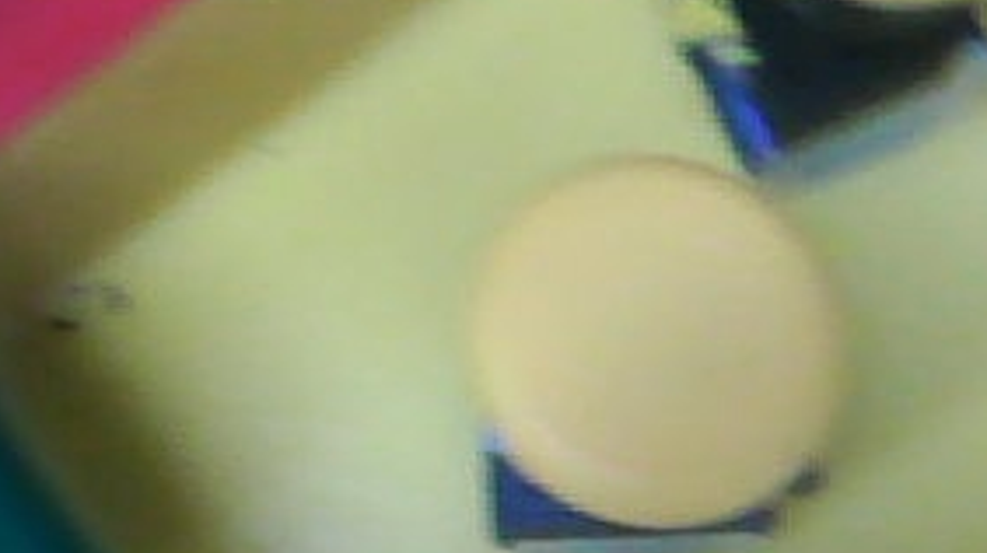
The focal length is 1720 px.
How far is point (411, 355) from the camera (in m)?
0.255
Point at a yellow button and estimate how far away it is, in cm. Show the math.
Position in the image: (656, 313)
Endpoints: (474, 343), (841, 343)
Size in pixels = 841 - 474 = 367 px
Actual size: about 3.6 cm
Distance from the camera = focal length * actual size / size in pixels = 1720 * 3.6 / 367 = 16.9 cm
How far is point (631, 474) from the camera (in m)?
0.172
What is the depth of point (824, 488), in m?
0.243
